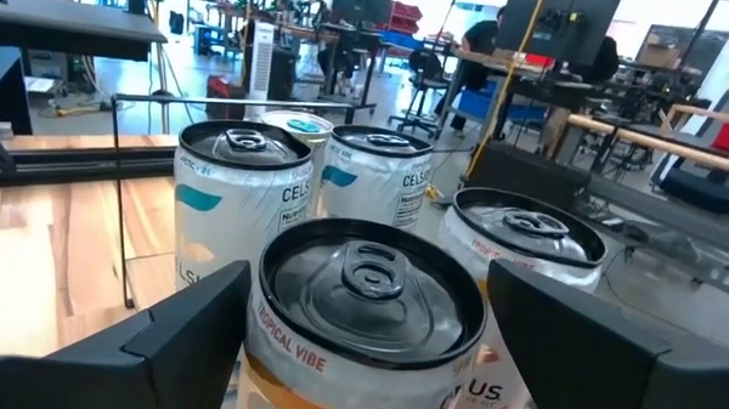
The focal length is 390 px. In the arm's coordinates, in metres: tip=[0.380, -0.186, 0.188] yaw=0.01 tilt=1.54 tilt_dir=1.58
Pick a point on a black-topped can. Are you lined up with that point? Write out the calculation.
Black-topped can: at (369, 304)
Going straight down, the gripper lands at: (375, 273)
Gap right in the picture ≈ -0.004 m
Gap up in the picture ≈ -0.020 m
Picture right, in the arm's axes = (cos(yaw), sin(yaw)) = (cos(0.01), sin(0.01)) = (1.000, 0.010)
Picture up, in the arm's axes = (-sin(yaw), cos(yaw)) = (-0.010, 1.000)
Move = gap right · picture right + gap up · picture up = -0.004 · (1.000, 0.010) + (-0.020) · (-0.010, 1.000) = (-0.004, -0.020) m
Target = tip + move = (0.380, -0.186) + (-0.004, -0.020) = (0.376, -0.206) m
Length of the move = √((-0.004)² + (-0.020)²) = 0.02040 m
Lined up (within 0.02 m)? 0.02040 ≥ 0.02, so no
